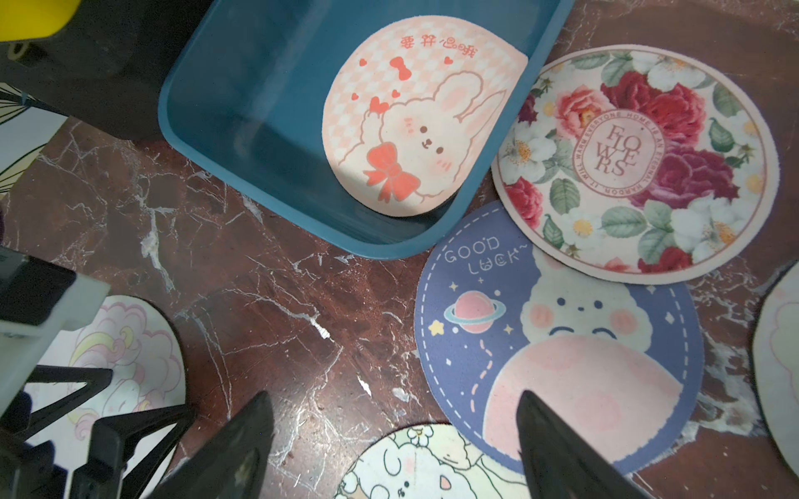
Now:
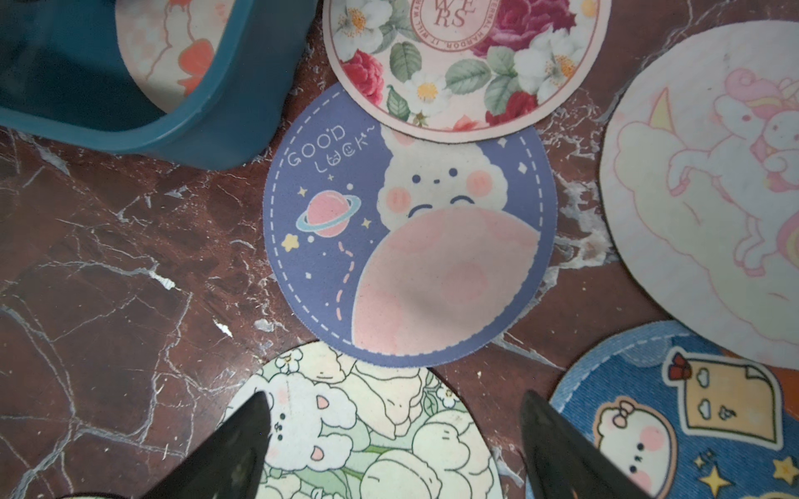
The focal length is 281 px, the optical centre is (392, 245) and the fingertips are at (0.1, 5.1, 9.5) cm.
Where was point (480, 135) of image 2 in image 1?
[631, 279]
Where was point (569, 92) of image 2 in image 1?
[727, 259]
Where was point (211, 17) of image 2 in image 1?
[399, 126]
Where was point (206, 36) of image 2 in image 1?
[393, 141]
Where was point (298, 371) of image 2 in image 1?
[426, 447]
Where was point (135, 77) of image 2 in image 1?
[331, 161]
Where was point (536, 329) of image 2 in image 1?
[668, 479]
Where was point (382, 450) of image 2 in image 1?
out of view
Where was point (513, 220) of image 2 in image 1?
[655, 365]
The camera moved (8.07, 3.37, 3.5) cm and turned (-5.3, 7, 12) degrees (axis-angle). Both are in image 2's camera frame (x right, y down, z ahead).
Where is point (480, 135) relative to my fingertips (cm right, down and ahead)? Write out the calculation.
Match in image 1: (631, 279)
Lens distortion: small
Without the rotation = (631, 279) rotated by (5.3, -7, -12) degrees = (577, 209)
Parallax in x = 577 − 480 = 97 px
Pixels from centre = 577 − 392 = 185 px
Depth = (focal length × move right − pixels from centre × move ahead) / parallax = (281 × 8.07 − 185 × 3.5) / 97 = (2267.67 − 647.5) / 97 = 1620.17 / 97 = 16.7 cm
Right of the camera ≈ 5.3 cm
Down from the camera ≈ -6.1 cm
From the fingertips = (right, down, depth) − fingertips = (5.3, -6.1, 16.7) − (0.1, 5.1, 9.5) = (5.2, -11.2, 7.2) cm
Between the fingers? no
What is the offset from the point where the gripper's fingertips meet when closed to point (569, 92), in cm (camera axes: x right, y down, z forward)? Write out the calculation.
Match in image 1: (727, 259)
Lens distortion: small, but non-square pixels can throw off triangulation
Depth by eye ≈ 16.9 cm
Right of the camera ≈ 10.7 cm
Down from the camera ≈ -8.6 cm
From the fingertips = (right, down, depth) − fingertips = (10.7, -8.6, 16.9) − (0.1, 5.1, 9.5) = (10.6, -13.7, 7.4) cm
Between the fingers? no
